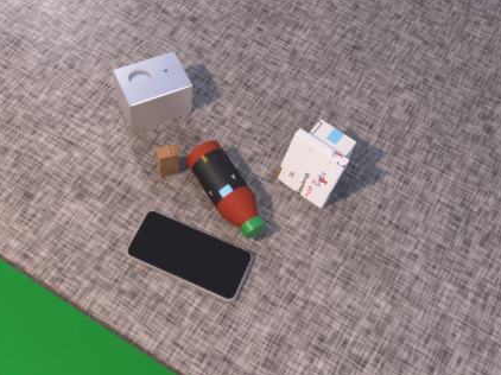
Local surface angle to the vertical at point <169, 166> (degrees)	0
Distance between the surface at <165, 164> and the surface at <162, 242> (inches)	4.0
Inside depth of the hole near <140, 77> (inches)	0.2
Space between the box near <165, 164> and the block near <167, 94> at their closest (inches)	2.6
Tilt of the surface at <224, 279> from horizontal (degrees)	0
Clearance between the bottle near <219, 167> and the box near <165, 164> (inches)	0.4
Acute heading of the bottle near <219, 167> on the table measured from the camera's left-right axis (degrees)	57
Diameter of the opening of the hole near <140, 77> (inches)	1.2
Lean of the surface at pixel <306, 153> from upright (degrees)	16
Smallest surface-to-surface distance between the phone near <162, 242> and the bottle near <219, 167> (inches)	0.5
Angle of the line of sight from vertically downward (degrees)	29
